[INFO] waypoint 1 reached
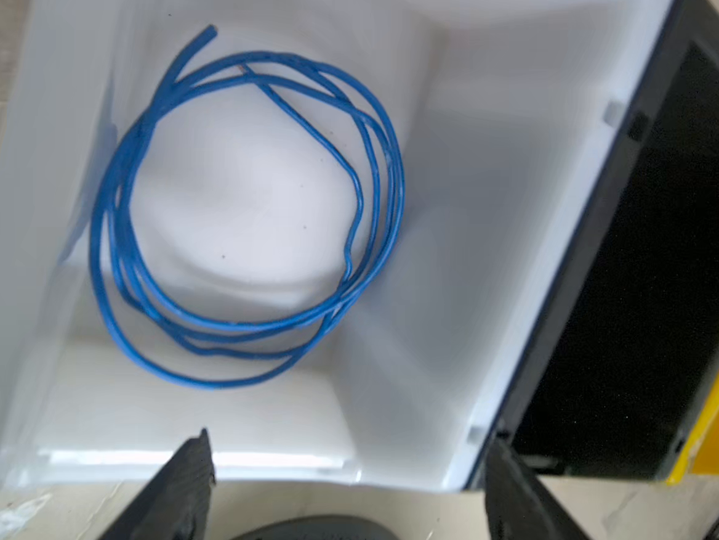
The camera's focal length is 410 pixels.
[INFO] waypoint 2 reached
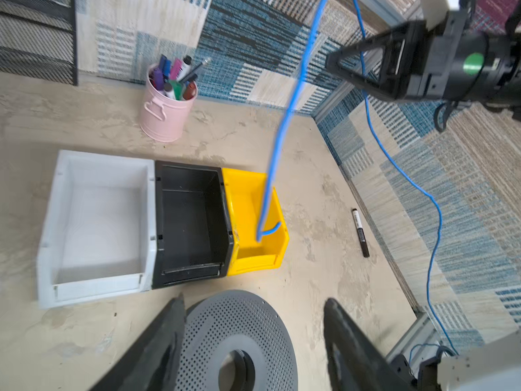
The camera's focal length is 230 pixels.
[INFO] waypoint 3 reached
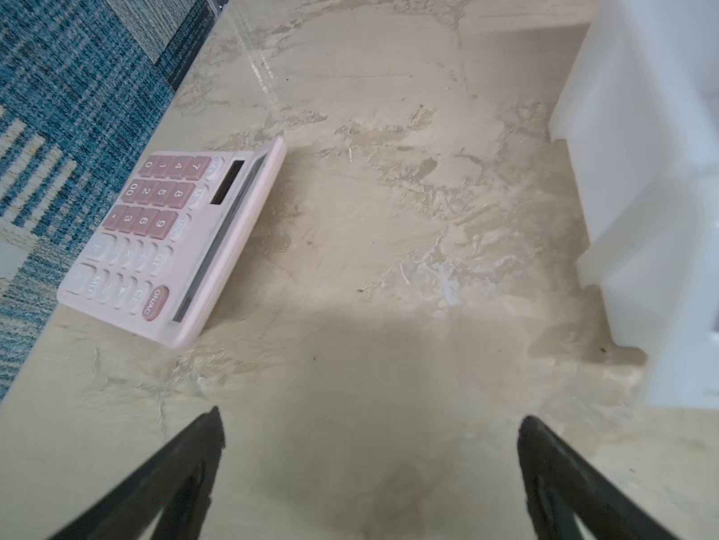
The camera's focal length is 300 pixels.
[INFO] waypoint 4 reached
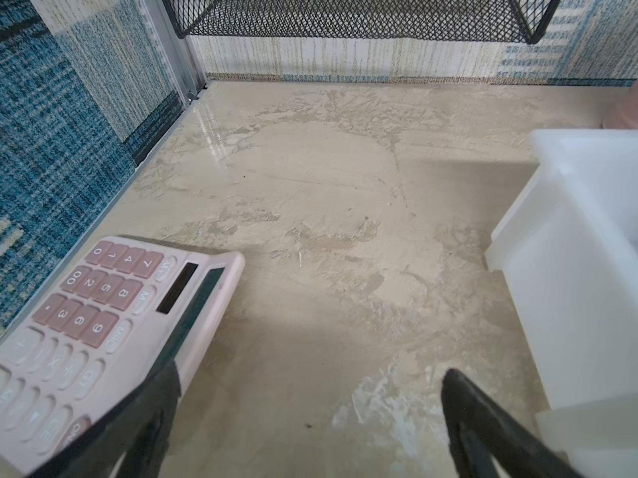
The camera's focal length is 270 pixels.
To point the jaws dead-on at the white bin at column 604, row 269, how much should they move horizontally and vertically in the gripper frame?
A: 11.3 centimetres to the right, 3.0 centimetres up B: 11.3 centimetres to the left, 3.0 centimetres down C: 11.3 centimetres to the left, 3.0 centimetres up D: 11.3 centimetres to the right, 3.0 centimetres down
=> A
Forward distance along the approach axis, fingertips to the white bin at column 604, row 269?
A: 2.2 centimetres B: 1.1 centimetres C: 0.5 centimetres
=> A
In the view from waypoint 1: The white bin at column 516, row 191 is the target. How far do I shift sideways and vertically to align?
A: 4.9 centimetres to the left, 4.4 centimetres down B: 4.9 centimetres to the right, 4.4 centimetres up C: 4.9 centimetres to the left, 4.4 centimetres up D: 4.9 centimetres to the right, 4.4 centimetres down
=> B
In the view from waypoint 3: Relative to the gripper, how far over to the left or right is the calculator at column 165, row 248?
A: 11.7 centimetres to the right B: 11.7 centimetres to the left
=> B
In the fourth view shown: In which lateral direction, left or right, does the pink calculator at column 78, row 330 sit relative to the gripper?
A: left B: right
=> A
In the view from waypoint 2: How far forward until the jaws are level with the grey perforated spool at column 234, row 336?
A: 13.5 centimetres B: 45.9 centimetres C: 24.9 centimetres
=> A
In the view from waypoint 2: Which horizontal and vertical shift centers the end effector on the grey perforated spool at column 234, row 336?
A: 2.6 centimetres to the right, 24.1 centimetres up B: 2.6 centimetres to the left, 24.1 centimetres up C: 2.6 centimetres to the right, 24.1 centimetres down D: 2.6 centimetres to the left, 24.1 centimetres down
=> D
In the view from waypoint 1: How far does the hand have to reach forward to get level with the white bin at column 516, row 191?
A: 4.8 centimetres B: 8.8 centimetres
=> A
